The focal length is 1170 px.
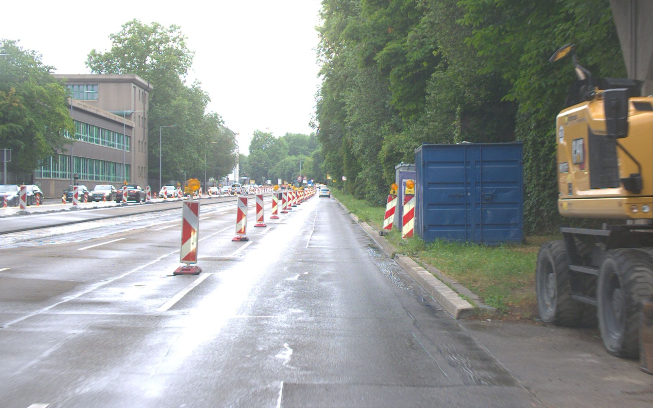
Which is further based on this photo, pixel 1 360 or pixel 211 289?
pixel 211 289

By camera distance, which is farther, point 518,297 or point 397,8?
point 397,8

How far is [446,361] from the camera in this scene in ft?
34.8

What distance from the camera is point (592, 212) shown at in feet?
39.3

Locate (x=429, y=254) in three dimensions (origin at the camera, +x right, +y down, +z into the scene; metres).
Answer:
(2.12, 1.09, 23.46)

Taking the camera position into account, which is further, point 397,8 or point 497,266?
point 397,8

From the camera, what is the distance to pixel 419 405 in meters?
8.48

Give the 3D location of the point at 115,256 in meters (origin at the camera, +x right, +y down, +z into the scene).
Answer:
(-4.45, 1.19, 24.81)

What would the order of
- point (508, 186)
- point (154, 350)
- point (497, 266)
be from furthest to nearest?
point (508, 186) > point (497, 266) > point (154, 350)

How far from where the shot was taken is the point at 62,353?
34.9 feet

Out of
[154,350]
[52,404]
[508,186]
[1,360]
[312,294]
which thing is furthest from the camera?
[508,186]

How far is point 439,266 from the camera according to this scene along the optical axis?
71.3 ft

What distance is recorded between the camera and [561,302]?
13242 mm

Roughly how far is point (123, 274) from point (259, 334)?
7.87 meters

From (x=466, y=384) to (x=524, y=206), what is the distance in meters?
17.9

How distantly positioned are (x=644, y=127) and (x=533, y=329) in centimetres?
339

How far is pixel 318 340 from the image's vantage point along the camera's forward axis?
11.8m

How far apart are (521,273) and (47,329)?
8527 millimetres

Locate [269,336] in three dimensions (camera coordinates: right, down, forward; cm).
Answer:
(-56, 141, 1205)

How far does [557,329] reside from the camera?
1307 centimetres

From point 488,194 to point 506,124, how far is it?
10.8m

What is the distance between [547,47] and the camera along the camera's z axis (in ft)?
79.9

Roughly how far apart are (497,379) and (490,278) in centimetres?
906
